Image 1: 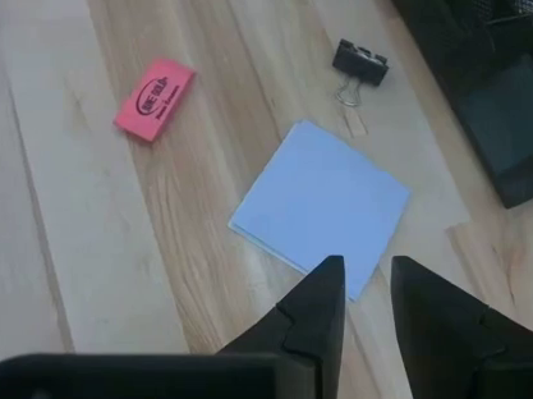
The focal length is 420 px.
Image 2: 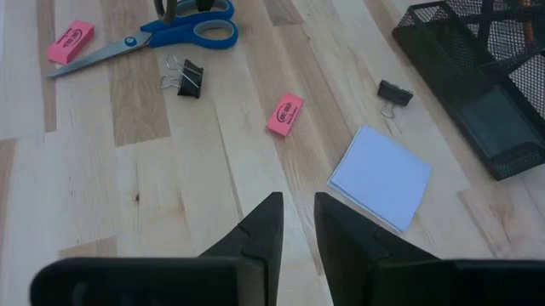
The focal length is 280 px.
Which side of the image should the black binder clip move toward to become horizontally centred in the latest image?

right

